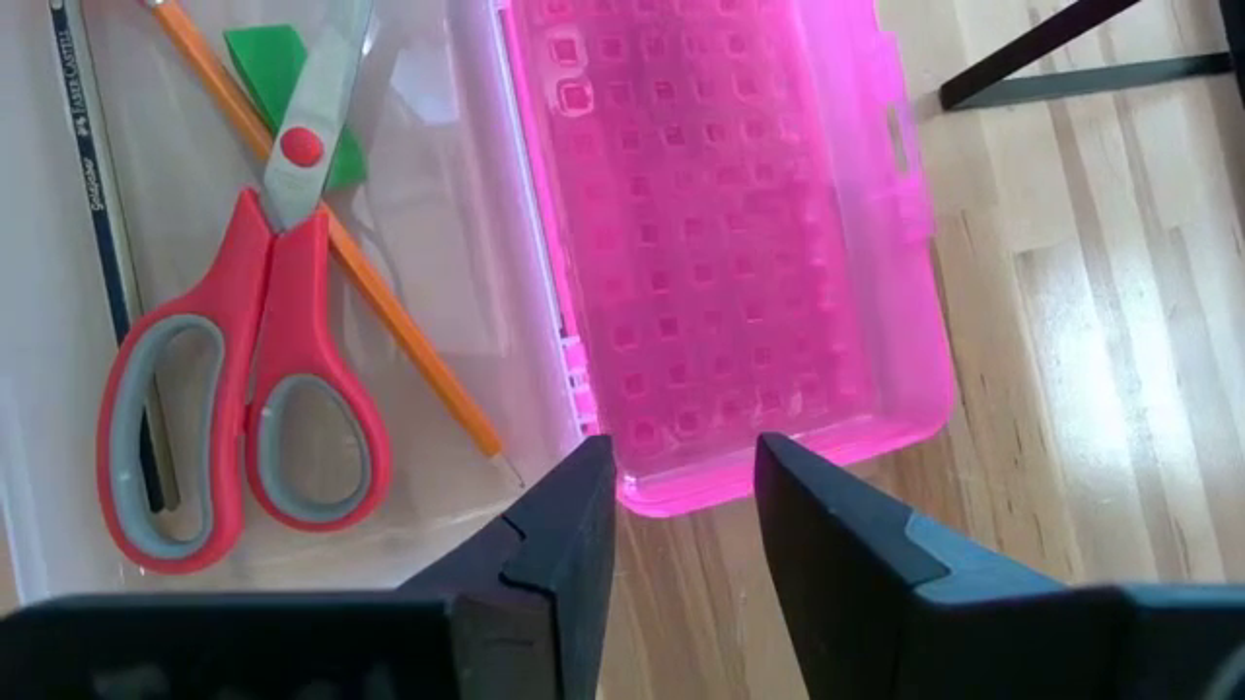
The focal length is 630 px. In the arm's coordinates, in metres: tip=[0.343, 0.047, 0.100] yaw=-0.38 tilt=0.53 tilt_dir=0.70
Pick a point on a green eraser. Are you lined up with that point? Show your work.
Green eraser: pixel (265, 47)
Spot straight below the gripper: (577, 440)
Offset right in the picture ≈ -0.098 m
Offset up in the picture ≈ 0.116 m
Picture right, in the arm's axes = (cos(yaw), sin(yaw)) = (cos(-0.38), sin(-0.38)) = (0.929, -0.371)
Picture up, in the arm's axes = (-sin(yaw), cos(yaw)) = (0.371, 0.929)
Move = offset right × picture right + offset up × picture up = -0.098 × (0.929, -0.371) + 0.116 × (0.371, 0.929) = (-0.048, 0.144) m
Goal = tip + move = (0.343, 0.047) + (-0.048, 0.144) = (0.295, 0.191) m
Distance to move = √((-0.048)² + 0.144²) = 0.152 m
Lined up (within 0.02 m)? 0.152 ≥ 0.02, so no
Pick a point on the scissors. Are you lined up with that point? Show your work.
Scissors: pixel (257, 304)
Spot straight below the gripper: (577, 440)
Offset right in the picture ≈ -0.093 m
Offset up in the picture ≈ 0.038 m
Picture right, in the arm's axes = (cos(yaw), sin(yaw)) = (cos(-0.38), sin(-0.38)) = (0.929, -0.371)
Picture up, in the arm's axes = (-sin(yaw), cos(yaw)) = (0.371, 0.929)
Move = offset right × picture right + offset up × picture up = -0.093 × (0.929, -0.371) + 0.038 × (0.371, 0.929) = (-0.072, 0.070) m
Goal = tip + move = (0.343, 0.047) + (-0.072, 0.070) = (0.271, 0.117) m
Distance to move = √((-0.072)² + 0.070²) = 0.100 m
Lined up (within 0.02 m)? 0.100 ≥ 0.02, so no
